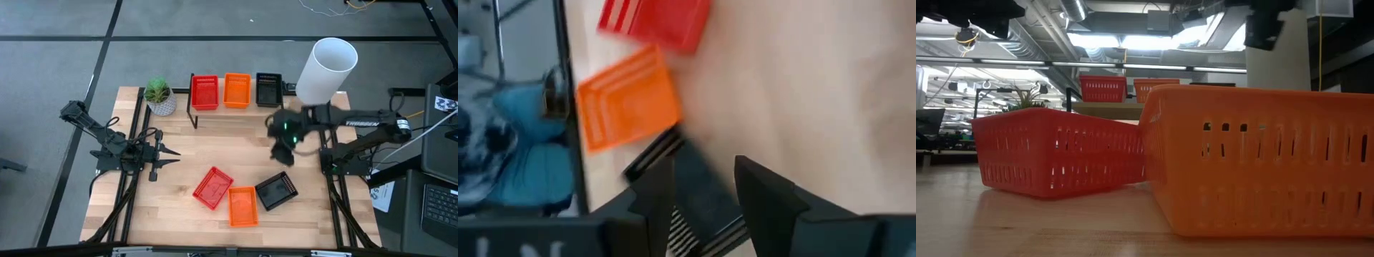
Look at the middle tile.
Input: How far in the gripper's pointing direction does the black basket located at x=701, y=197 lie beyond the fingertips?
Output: 18 cm.
